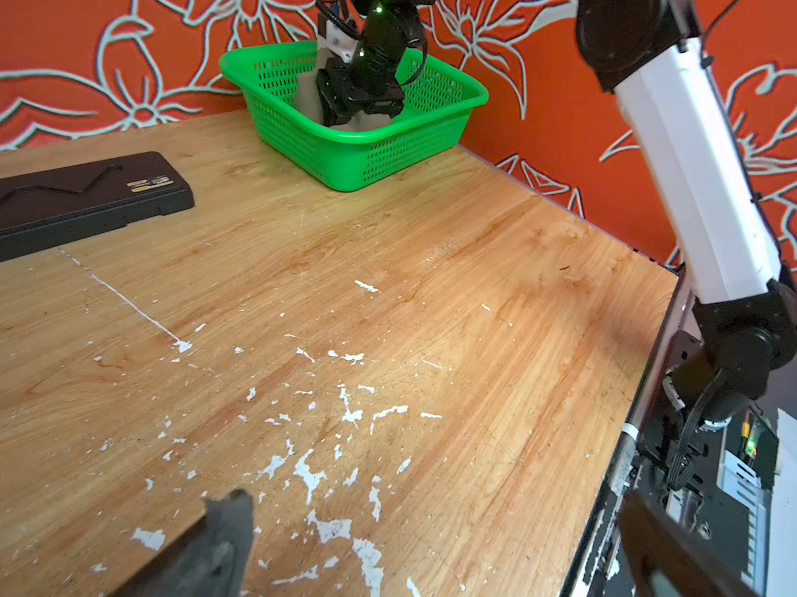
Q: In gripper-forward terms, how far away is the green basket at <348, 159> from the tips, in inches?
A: 16.9
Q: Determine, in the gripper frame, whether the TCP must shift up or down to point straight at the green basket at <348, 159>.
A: up
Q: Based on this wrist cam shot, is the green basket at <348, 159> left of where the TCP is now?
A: yes
